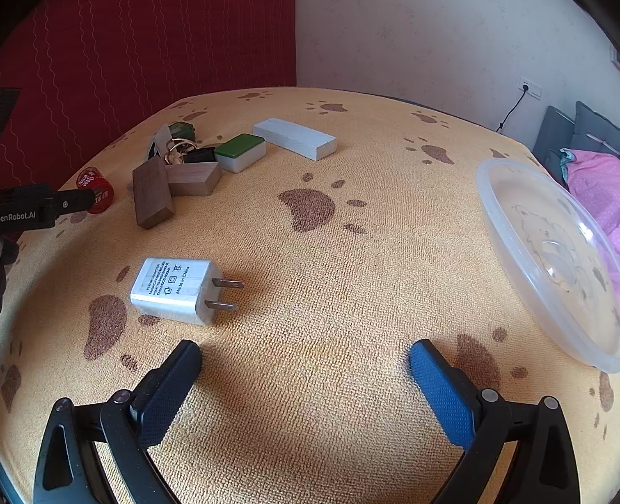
Question: Less than 3 inches from the camera: is that where the surface at column 209, row 177 is?
Answer: no

Question: Less than 3.8 inches from the camera: is that where the surface at column 269, row 200 is?
Answer: no

Question: Less than 2 inches from the camera: is that where the surface at column 397, row 304 is?
Answer: no

Question: Less than 2 inches from the camera: is that where the surface at column 149, row 344 is?
Answer: no

